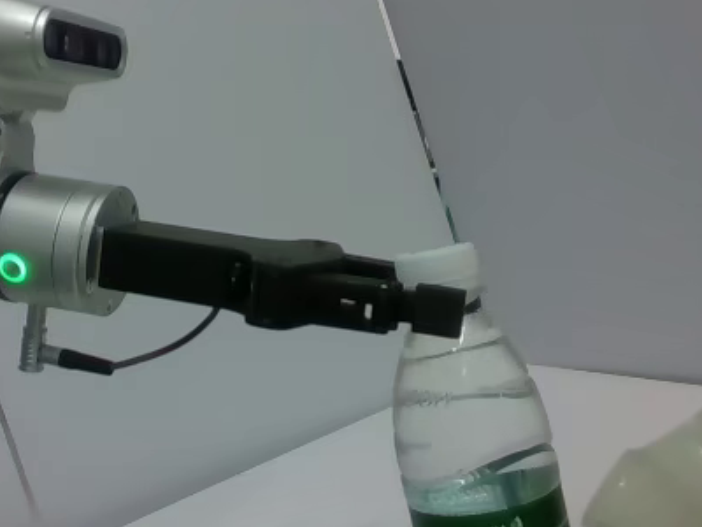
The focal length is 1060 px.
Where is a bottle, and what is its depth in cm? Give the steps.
Pixel: (478, 466)
Opposite edges: (401, 467), (549, 437)
Size in pixels = √((549 − 401)² + (467 − 437)²) = 151 px
Physical size ≈ 5.5 cm
Depth = focal length × physical size ÷ size in pixels = 1060 × 5.5 ÷ 151 = 38.6 cm
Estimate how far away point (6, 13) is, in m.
0.427
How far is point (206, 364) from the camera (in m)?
0.859
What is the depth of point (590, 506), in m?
0.464
